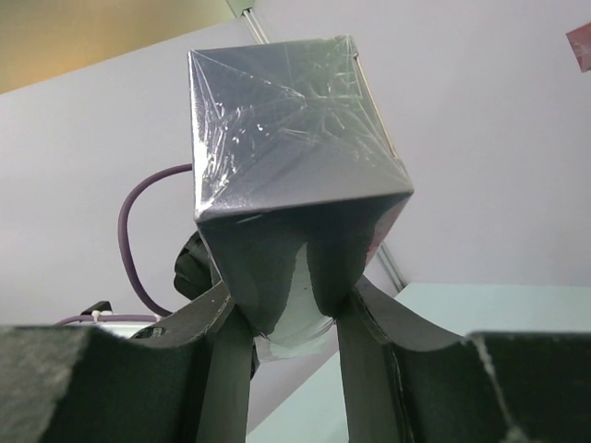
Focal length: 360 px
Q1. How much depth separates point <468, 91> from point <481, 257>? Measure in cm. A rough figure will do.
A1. Looks like 18 cm.

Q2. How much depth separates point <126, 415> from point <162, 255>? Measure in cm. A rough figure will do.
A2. Looks like 81 cm.

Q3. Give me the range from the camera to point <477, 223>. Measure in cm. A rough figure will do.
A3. It's 81 cm away.

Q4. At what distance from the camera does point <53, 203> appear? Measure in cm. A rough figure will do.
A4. Estimated at 78 cm.

